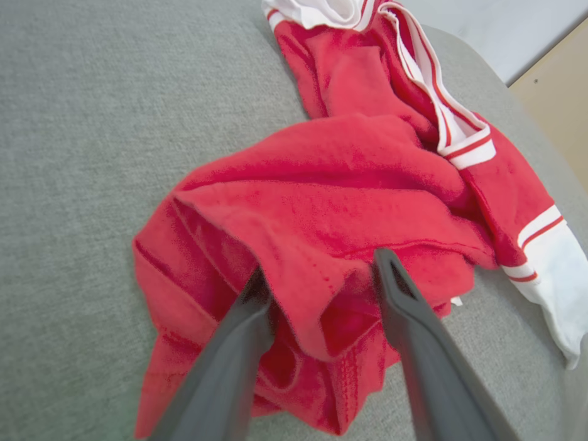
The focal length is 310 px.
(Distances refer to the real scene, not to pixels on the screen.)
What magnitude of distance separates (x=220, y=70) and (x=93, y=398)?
0.587ft

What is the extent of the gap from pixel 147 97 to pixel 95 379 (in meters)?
0.132

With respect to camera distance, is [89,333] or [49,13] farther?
[49,13]

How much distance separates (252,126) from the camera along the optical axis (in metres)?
0.180

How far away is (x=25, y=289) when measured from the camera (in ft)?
0.347

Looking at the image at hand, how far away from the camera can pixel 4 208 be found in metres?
0.115

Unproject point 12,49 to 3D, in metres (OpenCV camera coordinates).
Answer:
(-0.138, -0.084, 0.153)

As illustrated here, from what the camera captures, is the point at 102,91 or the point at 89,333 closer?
the point at 89,333

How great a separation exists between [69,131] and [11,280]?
0.068 meters

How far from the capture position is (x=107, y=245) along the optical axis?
12.1cm

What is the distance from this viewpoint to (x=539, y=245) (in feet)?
0.637

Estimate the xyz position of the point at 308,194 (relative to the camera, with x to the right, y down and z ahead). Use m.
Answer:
(0.006, -0.011, 0.126)

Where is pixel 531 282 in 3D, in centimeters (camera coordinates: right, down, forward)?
(15.3, 4.0, 18.7)

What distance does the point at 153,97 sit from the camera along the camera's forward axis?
0.167 meters

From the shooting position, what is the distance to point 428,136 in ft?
0.620

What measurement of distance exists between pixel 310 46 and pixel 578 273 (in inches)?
10.00

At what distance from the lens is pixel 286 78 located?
0.213m

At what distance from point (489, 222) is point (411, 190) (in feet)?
0.191

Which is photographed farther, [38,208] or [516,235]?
[516,235]

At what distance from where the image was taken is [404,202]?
0.482 feet

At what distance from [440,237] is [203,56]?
0.590 ft
